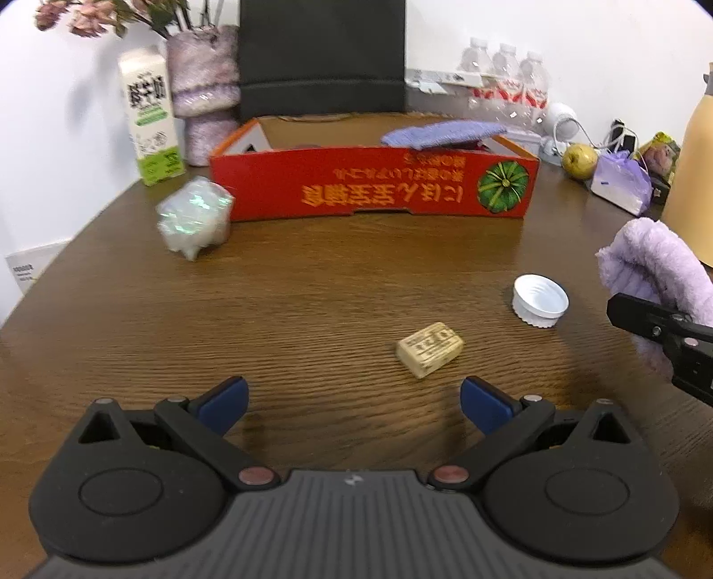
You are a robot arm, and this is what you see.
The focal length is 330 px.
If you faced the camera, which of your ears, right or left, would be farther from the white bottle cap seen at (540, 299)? right
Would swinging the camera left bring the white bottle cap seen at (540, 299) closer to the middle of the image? no
